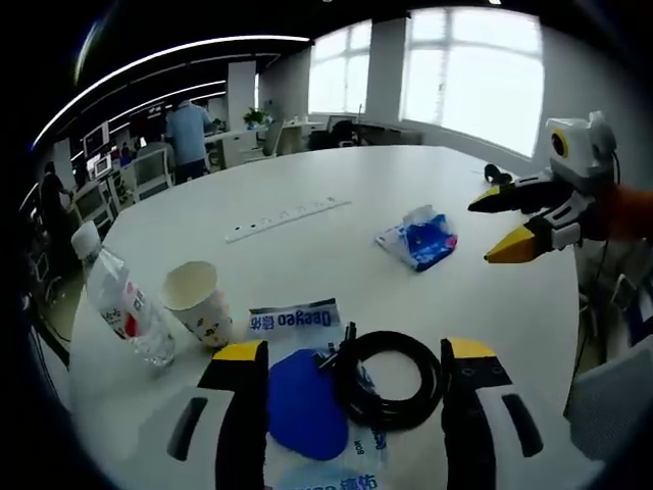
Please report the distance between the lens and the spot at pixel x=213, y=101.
3803 mm.
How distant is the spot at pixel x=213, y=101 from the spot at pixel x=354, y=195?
6115 mm.
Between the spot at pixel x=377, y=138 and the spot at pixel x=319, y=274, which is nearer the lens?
The spot at pixel x=319, y=274.
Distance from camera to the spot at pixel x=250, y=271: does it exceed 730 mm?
No.
